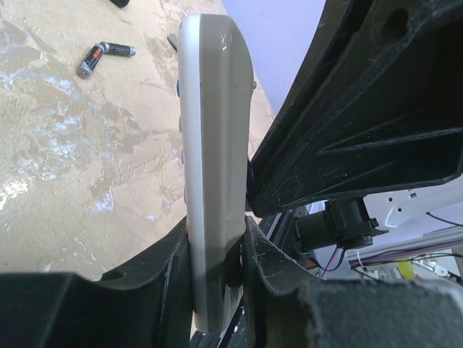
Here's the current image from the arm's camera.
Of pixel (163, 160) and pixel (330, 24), pixel (163, 160) is lower.
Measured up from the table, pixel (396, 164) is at 0.197 m.
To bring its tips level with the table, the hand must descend 0.110 m.
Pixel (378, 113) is 0.197 m above the table.
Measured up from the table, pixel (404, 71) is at 0.208 m.
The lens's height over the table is 0.194 m.
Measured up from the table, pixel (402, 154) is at 0.199 m.
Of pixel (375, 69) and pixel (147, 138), pixel (147, 138) is lower.
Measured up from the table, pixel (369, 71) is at 0.198 m.
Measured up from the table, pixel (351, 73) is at 0.194 m.
